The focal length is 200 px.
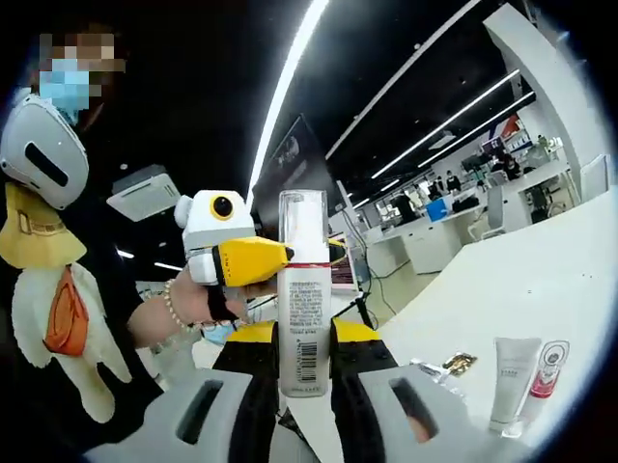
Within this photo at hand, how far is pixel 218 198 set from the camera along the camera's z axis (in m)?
0.203

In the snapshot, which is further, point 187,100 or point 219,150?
point 219,150

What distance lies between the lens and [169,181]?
6.883 feet

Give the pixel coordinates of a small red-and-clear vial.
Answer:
(543, 371)

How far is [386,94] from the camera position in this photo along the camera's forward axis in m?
2.490

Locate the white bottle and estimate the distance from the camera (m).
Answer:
[303, 294], 0.101 m

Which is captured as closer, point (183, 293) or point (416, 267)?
point (183, 293)

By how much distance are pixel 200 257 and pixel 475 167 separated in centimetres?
588.9

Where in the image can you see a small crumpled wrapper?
(460,364)

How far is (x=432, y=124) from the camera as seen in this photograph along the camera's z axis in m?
3.601

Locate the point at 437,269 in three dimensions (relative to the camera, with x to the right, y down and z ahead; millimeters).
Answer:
(1874, 534, 2432)

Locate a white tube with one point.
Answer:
[510, 380]

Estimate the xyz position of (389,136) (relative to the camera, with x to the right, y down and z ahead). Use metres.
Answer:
(1.820, -2.085, 3.832)

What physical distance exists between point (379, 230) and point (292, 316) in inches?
158.20

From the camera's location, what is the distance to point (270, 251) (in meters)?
0.099

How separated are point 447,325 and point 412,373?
562 millimetres

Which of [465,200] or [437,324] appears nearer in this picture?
[437,324]

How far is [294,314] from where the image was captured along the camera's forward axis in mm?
98

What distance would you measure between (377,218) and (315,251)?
220.23 inches

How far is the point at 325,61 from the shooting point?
5.644 ft

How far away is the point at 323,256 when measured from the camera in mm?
107
